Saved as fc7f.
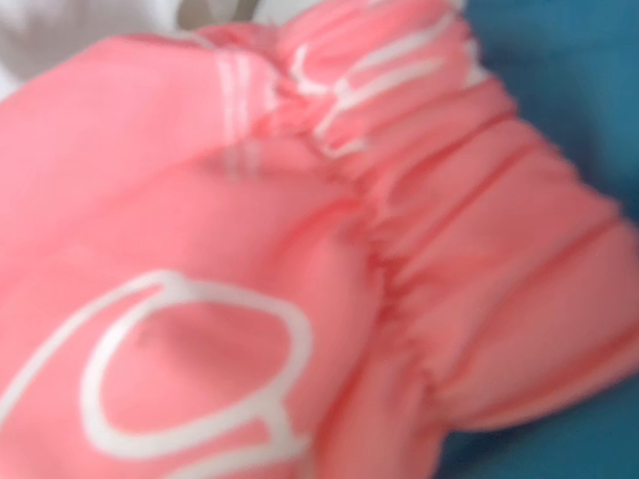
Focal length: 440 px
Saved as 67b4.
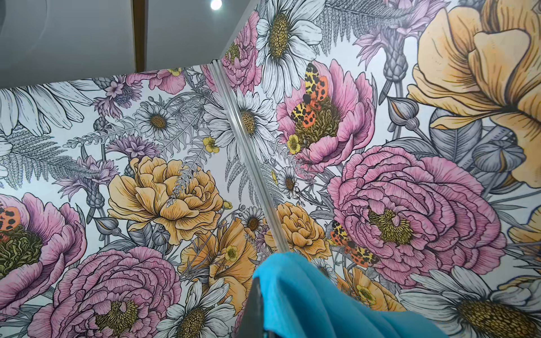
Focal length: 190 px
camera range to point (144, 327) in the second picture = 0.594 m
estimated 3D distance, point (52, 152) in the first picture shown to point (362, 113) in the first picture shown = 0.056 m
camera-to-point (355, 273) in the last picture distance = 0.614 m
